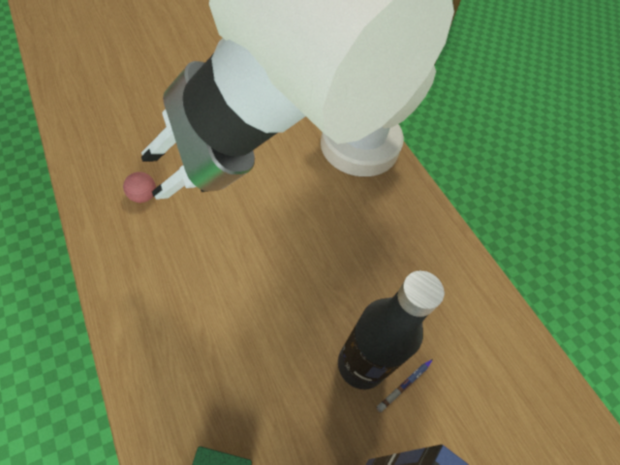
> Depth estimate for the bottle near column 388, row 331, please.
14 inches.
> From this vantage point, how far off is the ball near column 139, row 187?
22 inches.
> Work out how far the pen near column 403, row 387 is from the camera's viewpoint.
20 inches.
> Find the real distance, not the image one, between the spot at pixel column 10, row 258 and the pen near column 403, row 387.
48 inches.
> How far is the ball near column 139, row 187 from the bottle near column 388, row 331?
15 inches.
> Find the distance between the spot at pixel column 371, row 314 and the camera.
15 inches.
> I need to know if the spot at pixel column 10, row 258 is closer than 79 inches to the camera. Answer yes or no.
Yes.
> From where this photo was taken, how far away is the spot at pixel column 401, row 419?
19 inches.
